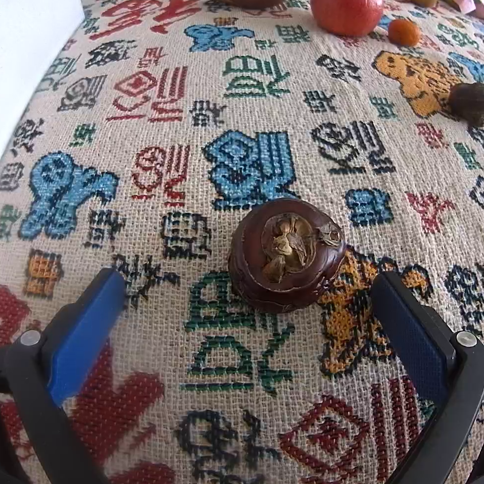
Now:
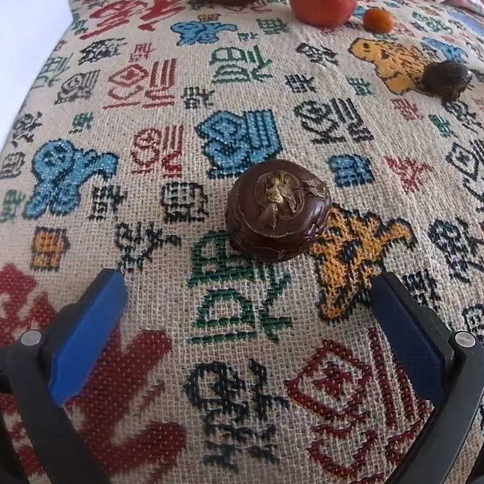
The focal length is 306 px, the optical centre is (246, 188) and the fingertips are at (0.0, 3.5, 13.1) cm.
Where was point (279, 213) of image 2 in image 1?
[286, 265]
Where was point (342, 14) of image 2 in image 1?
[367, 24]
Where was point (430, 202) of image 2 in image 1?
[450, 245]
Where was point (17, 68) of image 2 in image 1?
[20, 71]
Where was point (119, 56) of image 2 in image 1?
[128, 61]
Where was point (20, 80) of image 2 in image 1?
[24, 82]
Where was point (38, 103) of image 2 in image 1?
[41, 108]
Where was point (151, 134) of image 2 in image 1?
[155, 153]
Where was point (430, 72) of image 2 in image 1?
[459, 94]
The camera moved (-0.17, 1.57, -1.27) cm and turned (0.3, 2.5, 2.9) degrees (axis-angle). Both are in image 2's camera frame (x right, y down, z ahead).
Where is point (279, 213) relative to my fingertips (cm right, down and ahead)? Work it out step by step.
Match in image 1: (286, 265)
Lens distortion: small
With the camera's turn undone = (286, 265) rotated by (-0.3, -2.5, -2.9) degrees = (276, 265)
Shift in y = 265 - 213 = 52 px
Pixels from centre = 265 - 188 = 77 px
Depth = (focal length · move down - pixels from centre · move ahead) / shift = (306 · 1.57 - 77 · (-1.27)) / 52 = (480.42 - (-97.79)) / 52 = 578.21 / 52 = 11.1 cm
Right of the camera = (x - centre x) · depth / focal length = (279 - 246) · 11.1 / 306 = 1.2 cm
Down from the camera = (y - centre y) · depth / focal length = (213 - 188) · 11.1 / 306 = 0.9 cm
Offset = (right, down, depth) - fingertips = (1.2, 0.9, 11.1) - (0.0, 3.5, 13.1) = (1.2, -2.6, -2.0) cm
If I closed now, would that point be between the fingertips? no
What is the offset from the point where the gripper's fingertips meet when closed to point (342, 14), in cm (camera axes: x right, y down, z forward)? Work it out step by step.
Match in image 1: (367, 24)
Lens distortion: too large to triangulate
Estimated depth ≈ 23.8 cm
Right of the camera ≈ 8.8 cm
Down from the camera ≈ -15.9 cm
Offset = (right, down, depth) - fingertips = (8.8, -15.9, 23.8) - (0.0, 3.5, 13.1) = (8.8, -19.4, 10.7) cm
If I closed now, would that point be between the fingertips? no
